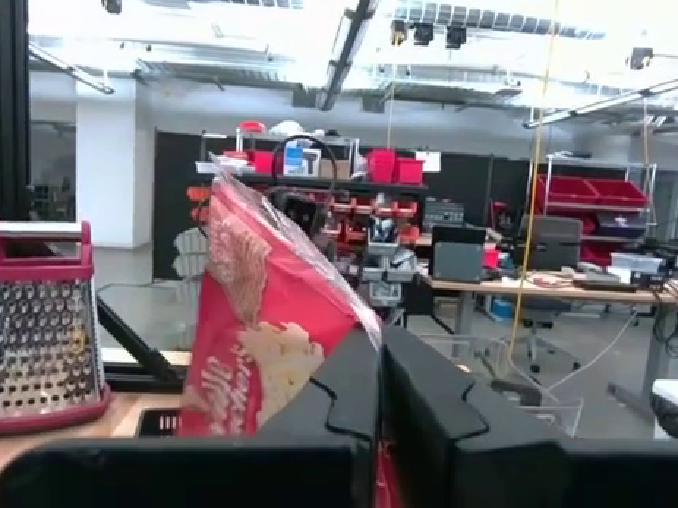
does the spot at pixel <25, 136> sit closer to the lens than the spot at pixel <646, 413> does
(yes/no)

yes

I'm checking: the spot at pixel <491, 476> further than 0.024 m from the camera? (yes/no)

yes

Please tell me the depth of the spot at pixel <116, 91> as seen from the camera. [m] Roughly is fine.

5.3

Where along the depth axis is the spot at pixel <369, 240>, counting from the camera? [m] Roughly is fine.

2.4

Say the depth of the spot at pixel <377, 92>. [m] Roughly is fine.

5.3

How much distance separates the camera from the spot at pixel <119, 90>? [m] Roughly is fine.

5.3

Straight-line distance, the spot at pixel <491, 476> to the spot at pixel <116, 91>? [m] Roughly is fine.

6.1

